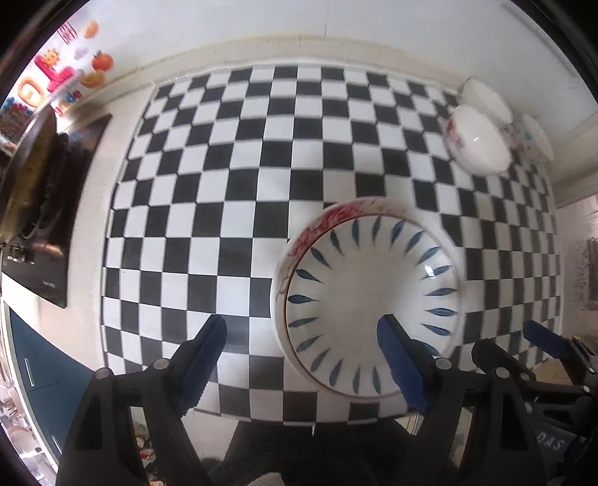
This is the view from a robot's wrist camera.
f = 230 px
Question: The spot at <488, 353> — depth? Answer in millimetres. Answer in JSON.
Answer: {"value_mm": 90}

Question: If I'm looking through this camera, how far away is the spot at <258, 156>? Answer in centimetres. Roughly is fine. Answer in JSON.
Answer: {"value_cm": 30}

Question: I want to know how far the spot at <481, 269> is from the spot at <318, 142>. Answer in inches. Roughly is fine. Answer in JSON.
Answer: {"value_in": 13}

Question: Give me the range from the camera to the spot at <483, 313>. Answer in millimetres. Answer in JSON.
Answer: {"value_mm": 279}

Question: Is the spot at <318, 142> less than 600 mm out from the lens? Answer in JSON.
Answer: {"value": true}

